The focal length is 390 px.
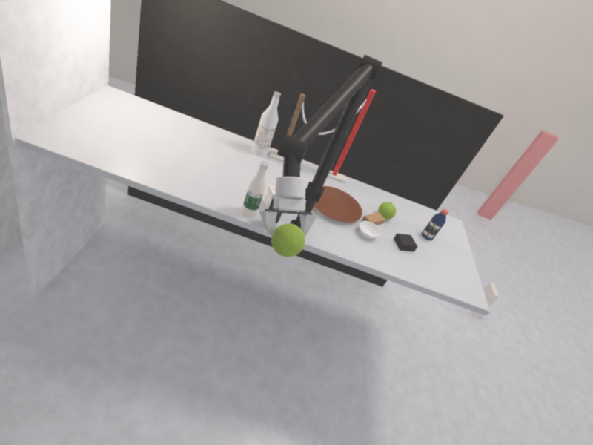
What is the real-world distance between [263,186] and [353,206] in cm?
51.4

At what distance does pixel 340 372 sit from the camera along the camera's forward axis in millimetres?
2171

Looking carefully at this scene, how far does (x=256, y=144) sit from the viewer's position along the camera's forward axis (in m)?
1.793

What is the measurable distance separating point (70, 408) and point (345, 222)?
4.537 ft

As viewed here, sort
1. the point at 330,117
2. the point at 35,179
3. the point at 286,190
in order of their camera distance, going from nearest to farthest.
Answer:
the point at 286,190, the point at 330,117, the point at 35,179

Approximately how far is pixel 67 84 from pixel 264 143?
2.708 feet

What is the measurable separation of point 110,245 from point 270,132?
125.9cm

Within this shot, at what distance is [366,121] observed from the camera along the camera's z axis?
2.112 metres

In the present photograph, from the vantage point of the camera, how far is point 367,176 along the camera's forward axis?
7.579 ft

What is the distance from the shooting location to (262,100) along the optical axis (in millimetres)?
2135

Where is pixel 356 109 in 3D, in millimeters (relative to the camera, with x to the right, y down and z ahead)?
(191, -357, 1231)

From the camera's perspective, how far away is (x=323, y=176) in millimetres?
1333

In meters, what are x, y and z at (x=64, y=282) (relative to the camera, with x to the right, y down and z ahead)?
(-1.213, 0.312, 2.043)

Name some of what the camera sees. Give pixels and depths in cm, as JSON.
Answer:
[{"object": "plate", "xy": [339, 205], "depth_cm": 172.2}, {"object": "box", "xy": [374, 219], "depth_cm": 169.0}, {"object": "bottle", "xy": [434, 225], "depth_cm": 170.5}]

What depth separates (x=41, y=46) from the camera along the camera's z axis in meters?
1.353

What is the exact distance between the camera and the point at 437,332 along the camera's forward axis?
2.650 meters

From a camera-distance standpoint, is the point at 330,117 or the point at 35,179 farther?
the point at 35,179

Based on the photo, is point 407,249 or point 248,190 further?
point 407,249
